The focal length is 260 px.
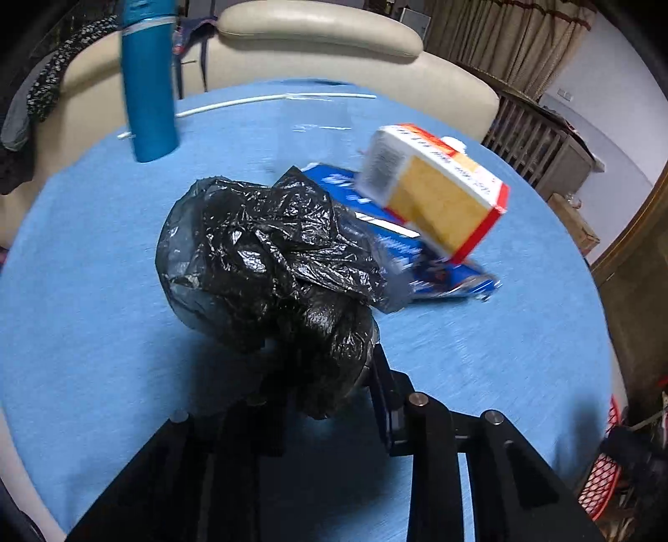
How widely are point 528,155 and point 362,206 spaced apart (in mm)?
2017

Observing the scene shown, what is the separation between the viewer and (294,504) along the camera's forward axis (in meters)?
0.090

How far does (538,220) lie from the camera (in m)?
0.319

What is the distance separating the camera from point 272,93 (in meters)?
0.408

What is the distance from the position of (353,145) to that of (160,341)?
12.07 inches

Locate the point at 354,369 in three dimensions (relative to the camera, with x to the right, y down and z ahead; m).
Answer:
(0.008, 0.032, 0.095)

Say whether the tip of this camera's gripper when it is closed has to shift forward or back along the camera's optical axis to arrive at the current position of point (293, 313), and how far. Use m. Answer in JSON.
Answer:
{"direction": "back", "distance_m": 0.034}

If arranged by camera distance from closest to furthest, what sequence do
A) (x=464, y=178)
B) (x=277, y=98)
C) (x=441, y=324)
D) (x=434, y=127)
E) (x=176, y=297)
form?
1. (x=176, y=297)
2. (x=464, y=178)
3. (x=441, y=324)
4. (x=277, y=98)
5. (x=434, y=127)

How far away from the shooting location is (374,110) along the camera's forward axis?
0.436 m

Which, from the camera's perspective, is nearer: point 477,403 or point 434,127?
point 477,403

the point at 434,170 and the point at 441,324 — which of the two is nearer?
the point at 434,170

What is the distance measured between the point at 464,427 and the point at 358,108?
53.9 cm

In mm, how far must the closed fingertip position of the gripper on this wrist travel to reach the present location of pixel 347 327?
36

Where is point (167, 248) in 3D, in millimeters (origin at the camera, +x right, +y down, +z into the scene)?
(-69, -16, 91)

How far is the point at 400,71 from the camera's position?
1.646ft

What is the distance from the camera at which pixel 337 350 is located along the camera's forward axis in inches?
3.74

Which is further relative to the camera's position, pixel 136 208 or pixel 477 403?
pixel 136 208

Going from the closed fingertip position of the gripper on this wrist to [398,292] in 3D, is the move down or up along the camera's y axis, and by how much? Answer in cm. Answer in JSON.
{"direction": "up", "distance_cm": 3.2}

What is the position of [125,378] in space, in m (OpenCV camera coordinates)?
(-0.119, 0.053, 0.104)

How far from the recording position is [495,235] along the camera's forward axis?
0.816 ft

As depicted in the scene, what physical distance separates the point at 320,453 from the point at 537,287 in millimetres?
269

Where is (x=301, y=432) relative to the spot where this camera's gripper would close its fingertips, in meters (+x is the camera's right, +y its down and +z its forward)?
(-0.016, 0.039, -0.017)

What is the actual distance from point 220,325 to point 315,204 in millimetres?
67

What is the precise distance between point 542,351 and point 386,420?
0.653 feet

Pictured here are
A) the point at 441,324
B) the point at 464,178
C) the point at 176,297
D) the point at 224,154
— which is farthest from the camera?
the point at 224,154

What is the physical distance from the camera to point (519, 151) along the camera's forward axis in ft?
4.431

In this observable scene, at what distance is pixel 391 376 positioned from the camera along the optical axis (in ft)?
0.301
